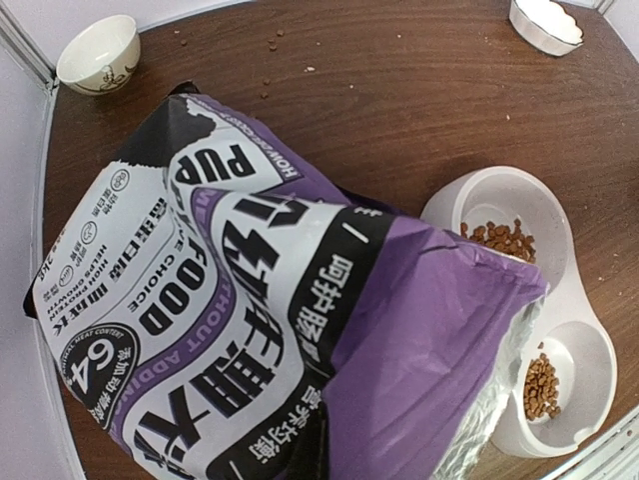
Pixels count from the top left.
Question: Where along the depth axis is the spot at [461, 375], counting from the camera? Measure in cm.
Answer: 7.6 centimetres

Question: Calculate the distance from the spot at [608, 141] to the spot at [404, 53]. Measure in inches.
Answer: 13.3 inches

